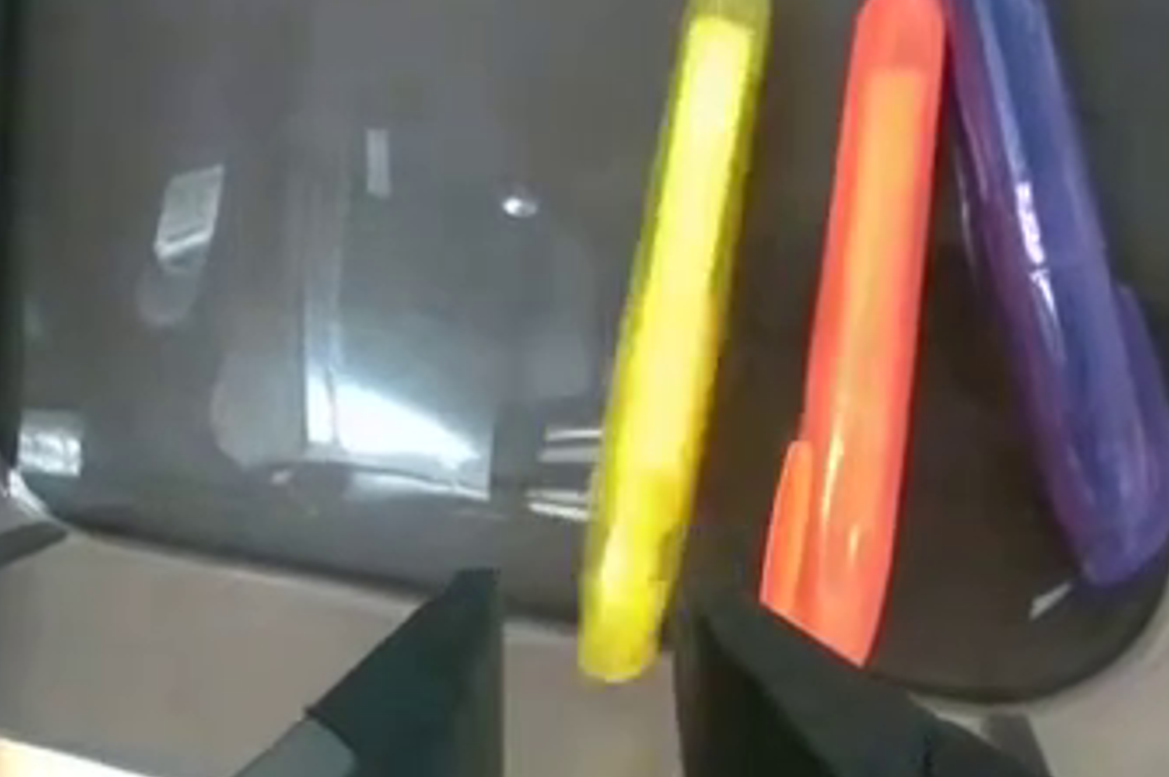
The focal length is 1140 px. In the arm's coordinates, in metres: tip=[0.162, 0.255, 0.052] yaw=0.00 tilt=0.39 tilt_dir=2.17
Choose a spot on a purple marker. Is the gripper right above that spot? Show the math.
Purple marker: at (1079, 355)
Spot straight below the gripper: (645, 580)
Gap right in the picture ≈ 0.052 m
Gap up in the picture ≈ 0.027 m
Picture right, in the arm's axes = (cos(yaw), sin(yaw)) = (cos(0.00), sin(0.00)) = (1.000, 0.000)
Picture up, in the arm's axes = (-sin(yaw), cos(yaw)) = (0.000, 1.000)
Move = gap right · picture right + gap up · picture up = 0.052 · (1.000, 0.000) + 0.027 · (0.000, 1.000) = (0.052, 0.027) m
New position = tip + move = (0.162, 0.255) + (0.052, 0.027) = (0.214, 0.282) m
Distance to move = √(0.052² + 0.027²) = 0.059 m
Lined up (within 0.02 m)? 0.059 ≥ 0.02, so no
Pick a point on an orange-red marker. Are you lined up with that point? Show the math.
Orange-red marker: at (831, 533)
Spot straight below the gripper: (645, 580)
Gap right in the picture ≈ 0.023 m
Gap up in the picture ≈ 0.006 m
Picture right, in the arm's axes = (cos(yaw), sin(yaw)) = (cos(0.00), sin(0.00)) = (1.000, 0.000)
Picture up, in the arm's axes = (-sin(yaw), cos(yaw)) = (0.000, 1.000)
Move = gap right · picture right + gap up · picture up = 0.023 · (1.000, 0.000) + 0.006 · (0.000, 1.000) = (0.023, 0.006) m
New position = tip + move = (0.162, 0.255) + (0.023, 0.006) = (0.185, 0.261) m
Distance to move = √(0.023² + 0.006²) = 0.024 m
Lined up (within 0.02 m)? 0.024 ≥ 0.02, so no
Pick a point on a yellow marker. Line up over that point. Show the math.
Yellow marker: at (684, 264)
Spot straight below the gripper: (645, 580)
Gap right in the picture ≈ 0.005 m
Gap up in the picture ≈ 0.039 m
Picture right, in the arm's axes = (cos(yaw), sin(yaw)) = (cos(0.00), sin(0.00)) = (1.000, 0.000)
Picture up, in the arm's axes = (-sin(yaw), cos(yaw)) = (0.000, 1.000)
Move = gap right · picture right + gap up · picture up = 0.005 · (1.000, 0.000) + 0.039 · (0.000, 1.000) = (0.005, 0.039) m
New position = tip + move = (0.162, 0.255) + (0.005, 0.039) = (0.167, 0.294) m
Distance to move = √(0.005² + 0.039²) = 0.039 m
Lined up before moving (within 0.02 m)? 0.039 ≥ 0.02, so no
